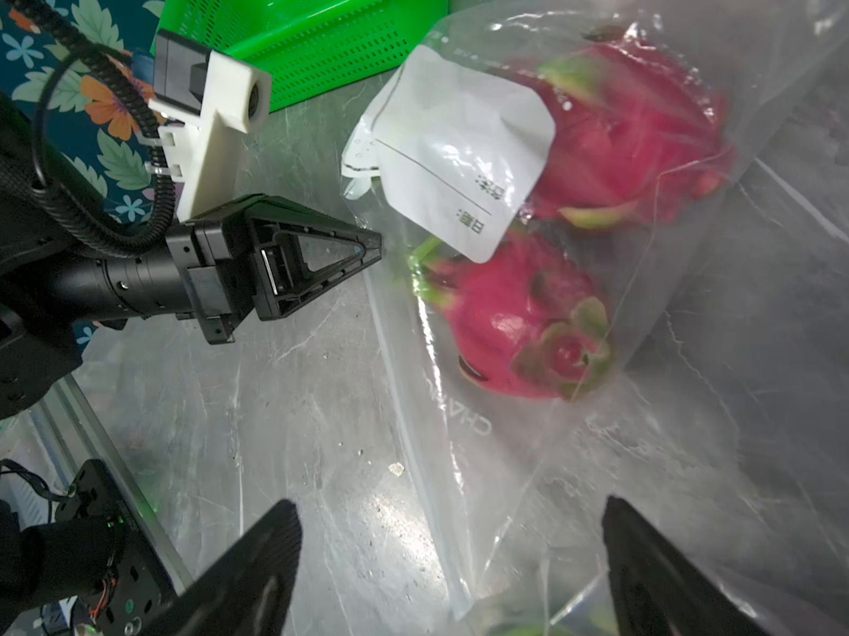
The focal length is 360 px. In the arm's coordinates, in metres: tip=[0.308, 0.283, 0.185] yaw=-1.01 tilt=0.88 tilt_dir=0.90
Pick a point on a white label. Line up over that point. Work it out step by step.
White label: pixel (455, 151)
Where the gripper would land: (536, 480)
Error right in the picture ≈ -0.009 m
Error up in the picture ≈ 0.146 m
Picture right, in the arm's axes = (cos(yaw), sin(yaw)) = (cos(-1.01), sin(-1.01)) = (0.532, -0.847)
Picture up, in the arm's axes = (-sin(yaw), cos(yaw)) = (0.847, 0.532)
Move = error right · picture right + error up · picture up = -0.009 · (0.532, -0.847) + 0.146 · (0.847, 0.532) = (0.119, 0.085) m
New position = tip + move = (0.308, 0.283) + (0.119, 0.085) = (0.427, 0.368) m
Length of the move = √(0.119² + 0.085²) = 0.146 m
Lined up already (within 0.02 m)? 0.146 ≥ 0.02, so no
